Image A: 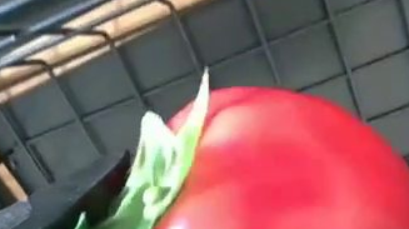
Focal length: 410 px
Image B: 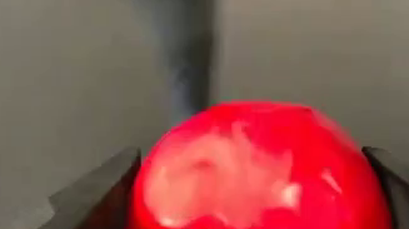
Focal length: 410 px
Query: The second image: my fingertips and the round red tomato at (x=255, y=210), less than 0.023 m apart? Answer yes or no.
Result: No
